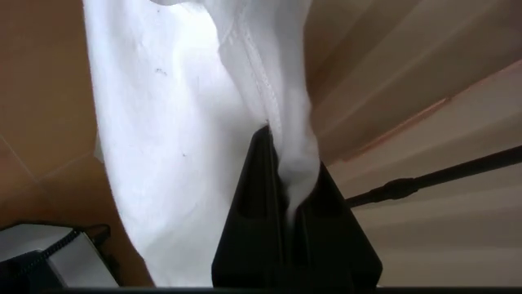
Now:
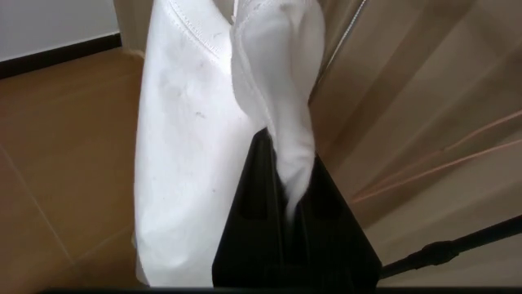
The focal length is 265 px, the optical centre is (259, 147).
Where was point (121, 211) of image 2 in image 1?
[86, 132]
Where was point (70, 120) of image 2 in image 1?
[17, 23]
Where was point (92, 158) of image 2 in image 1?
[49, 71]
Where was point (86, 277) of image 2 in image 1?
[53, 195]
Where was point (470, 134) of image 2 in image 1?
[453, 77]
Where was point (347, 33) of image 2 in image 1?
out of view
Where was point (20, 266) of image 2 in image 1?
out of view
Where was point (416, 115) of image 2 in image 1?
[404, 52]
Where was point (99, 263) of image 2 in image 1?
[66, 182]
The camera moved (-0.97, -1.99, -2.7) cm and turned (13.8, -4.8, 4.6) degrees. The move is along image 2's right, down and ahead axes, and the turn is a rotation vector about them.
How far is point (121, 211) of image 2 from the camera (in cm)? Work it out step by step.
Match in image 1: (86, 132)
Lens distortion: small
With the camera's turn undone = (86, 132) rotated by (-13.8, 4.8, -4.6) degrees = (115, 208)
Shift in x = 115 - 121 = -6 px, too small to triangulate
Depth: about 106.5 cm
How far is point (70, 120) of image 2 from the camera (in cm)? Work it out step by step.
Match in image 1: (17, 23)
Lens distortion: small
With the camera's turn undone = (17, 23) rotated by (-13.8, 4.8, -4.6) degrees = (63, 115)
Shift in x = 63 - 70 = -7 px, too small to triangulate
Depth: about 120.5 cm
